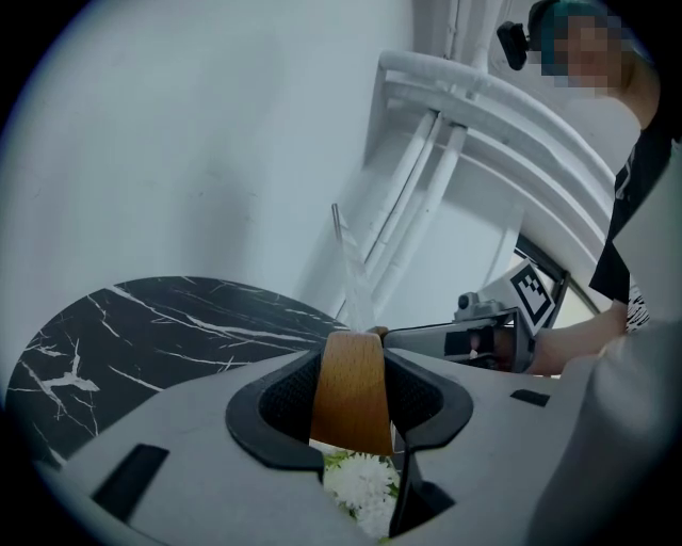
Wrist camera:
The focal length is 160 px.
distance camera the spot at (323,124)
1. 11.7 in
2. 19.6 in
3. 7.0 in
2. 19.6 in

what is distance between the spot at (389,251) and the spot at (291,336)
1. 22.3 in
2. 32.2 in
1. 22.3 in

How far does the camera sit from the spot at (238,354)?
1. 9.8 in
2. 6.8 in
1. 9.8 in

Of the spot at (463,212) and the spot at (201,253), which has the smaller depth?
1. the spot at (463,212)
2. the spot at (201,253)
2. the spot at (201,253)

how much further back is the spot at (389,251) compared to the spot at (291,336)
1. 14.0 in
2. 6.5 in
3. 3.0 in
1. 14.0 in

